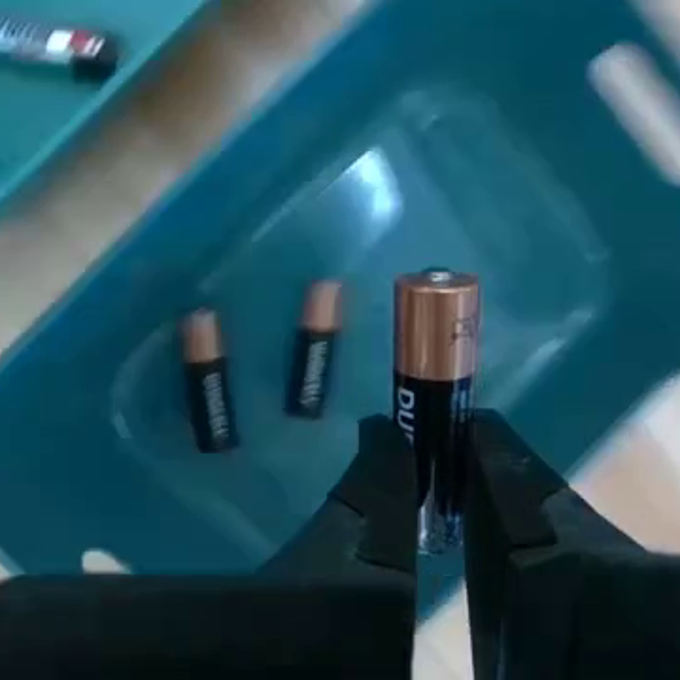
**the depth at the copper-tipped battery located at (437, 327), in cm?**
9 centimeters.

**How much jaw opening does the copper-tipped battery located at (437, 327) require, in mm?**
12 millimeters.

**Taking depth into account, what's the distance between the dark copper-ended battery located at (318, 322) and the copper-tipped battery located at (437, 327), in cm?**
12 centimeters.

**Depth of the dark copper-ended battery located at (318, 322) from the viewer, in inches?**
8 inches.

